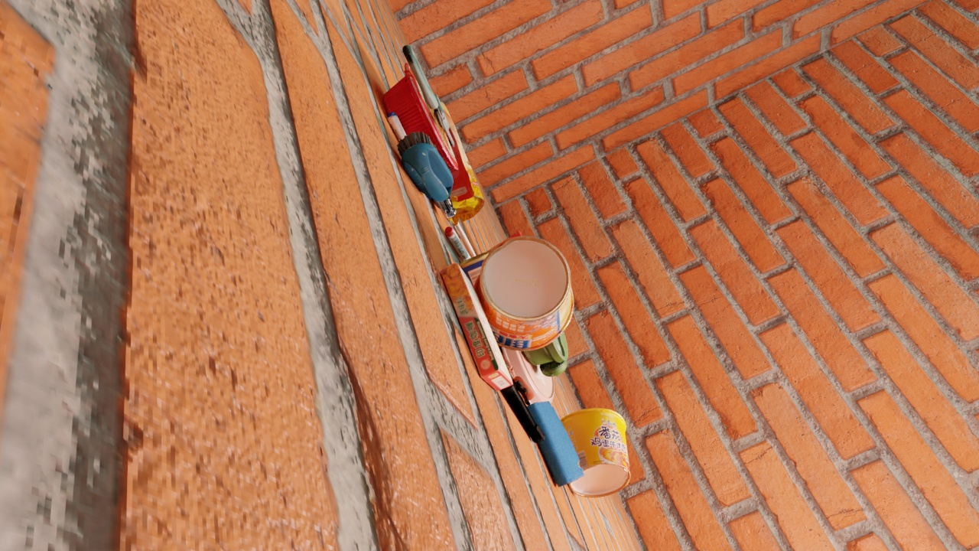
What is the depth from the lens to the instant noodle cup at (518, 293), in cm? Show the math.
Edge pixels: (524, 236), (524, 351)
Real size across the view ≈ 16.0 cm
Size in the image = 351 − 236 = 115 px
Focal length ≈ 700 px
Distance = focal length × real size ÷ size in the image = 700 × 16.0 ÷ 115 = 97.4 cm
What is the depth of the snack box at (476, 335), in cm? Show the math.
Edge pixels: (449, 265), (501, 390)
Real size across the view ≈ 17.2 cm
Size in the image = √((501 − 449)² + (390 − 265)²) = 135 px
Distance = focal length × real size ÷ size in the image = 700 × 17.2 ÷ 135 = 89.2 cm
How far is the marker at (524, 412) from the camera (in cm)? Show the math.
Edge pixels: (508, 385), (537, 443)
Real size across the view ≈ 9.1 cm
Size in the image = √((537 − 508)² + (443 − 385)²) = 65 px
Distance = focal length × real size ÷ size in the image = 700 × 9.1 ÷ 65 = 98.0 cm
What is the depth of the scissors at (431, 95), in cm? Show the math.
Edge pixels: (402, 46), (454, 144)
Real size across the view ≈ 17.8 cm
Size in the image = √((454 − 402)² + (144 − 46)²) = 111 px
Distance = focal length × real size ÷ size in the image = 700 × 17.8 ÷ 111 = 112.3 cm
